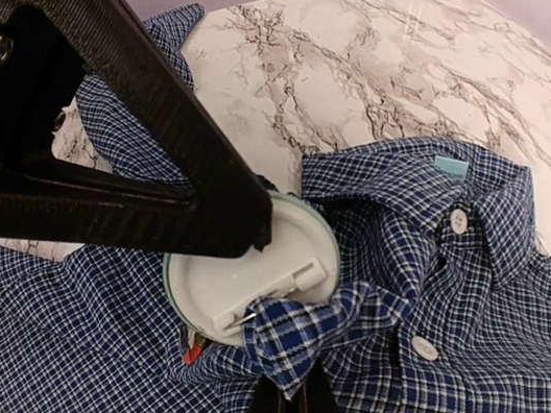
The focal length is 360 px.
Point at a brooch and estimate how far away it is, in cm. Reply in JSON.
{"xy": [237, 282], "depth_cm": 7.9}
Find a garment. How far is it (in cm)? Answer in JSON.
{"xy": [497, 339], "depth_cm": 14.5}
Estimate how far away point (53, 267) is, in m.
0.190
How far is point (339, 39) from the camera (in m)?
0.343
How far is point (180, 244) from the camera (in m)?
0.070
